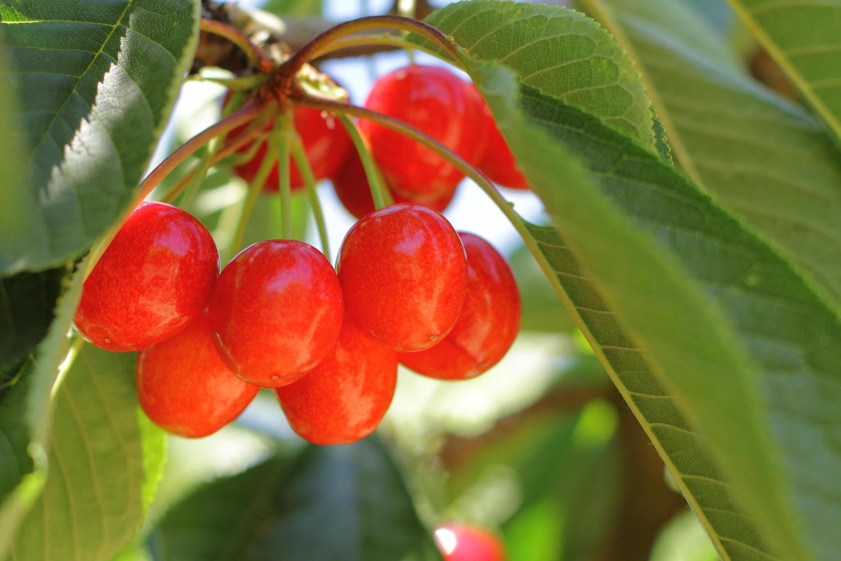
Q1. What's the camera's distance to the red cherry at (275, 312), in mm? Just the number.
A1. 178

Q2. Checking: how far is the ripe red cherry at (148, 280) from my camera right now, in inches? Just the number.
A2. 7.1

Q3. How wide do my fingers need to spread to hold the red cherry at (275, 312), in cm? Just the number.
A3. 2.1

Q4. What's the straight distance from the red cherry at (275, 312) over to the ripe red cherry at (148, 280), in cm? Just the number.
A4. 1.9

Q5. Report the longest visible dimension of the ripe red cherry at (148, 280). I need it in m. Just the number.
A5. 0.024

